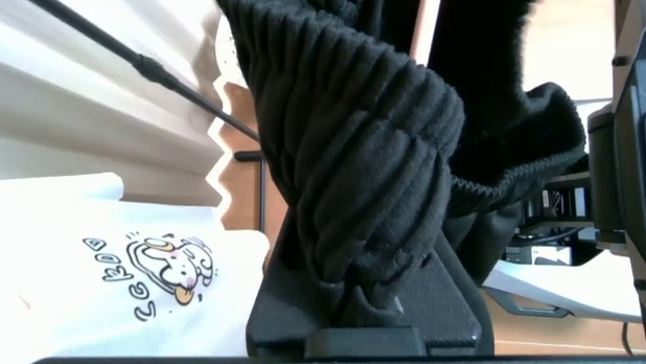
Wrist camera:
Q1. Measure the straight-line distance from the surface at (503, 298) to the surface at (560, 244). Use millimeters.
A1. 222 millimetres

Q2. Measure the straight-line distance from the surface at (587, 252) to the surface at (571, 237). Use millimeters.
A2. 52 millimetres

Q3. Measure the straight-line distance from the surface at (88, 330) to the surface at (541, 221). Use millimeters.
A3. 1043 millimetres

Q4. Find the distance between the surface at (273, 221) and the camera. Use millimeters.
A4. 1340 millimetres

